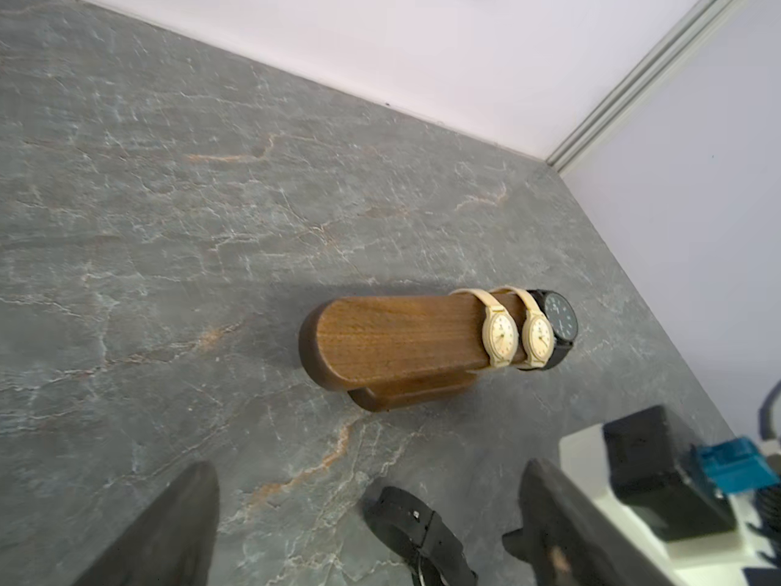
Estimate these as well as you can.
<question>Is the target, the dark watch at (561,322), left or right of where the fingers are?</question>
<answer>right</answer>
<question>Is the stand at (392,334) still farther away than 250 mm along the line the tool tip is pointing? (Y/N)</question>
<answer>N</answer>
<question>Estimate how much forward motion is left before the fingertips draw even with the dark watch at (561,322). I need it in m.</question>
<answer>0.21</answer>
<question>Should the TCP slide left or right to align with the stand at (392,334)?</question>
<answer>right</answer>
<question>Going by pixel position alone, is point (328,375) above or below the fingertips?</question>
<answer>above</answer>
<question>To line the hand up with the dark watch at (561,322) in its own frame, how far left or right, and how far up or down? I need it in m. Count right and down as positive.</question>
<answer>(0.16, 0.11)</answer>
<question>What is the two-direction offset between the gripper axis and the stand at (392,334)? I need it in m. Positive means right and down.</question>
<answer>(0.02, 0.07)</answer>
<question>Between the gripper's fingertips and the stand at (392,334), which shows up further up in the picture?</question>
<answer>the stand at (392,334)</answer>
